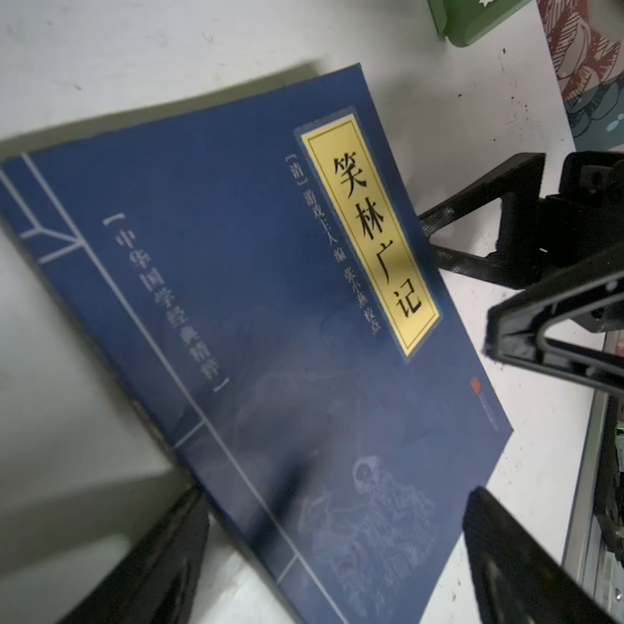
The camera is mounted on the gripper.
Do you think the yellow label at <336, 146> or the angled navy book at <222, 237> is closer to the camera?
angled navy book

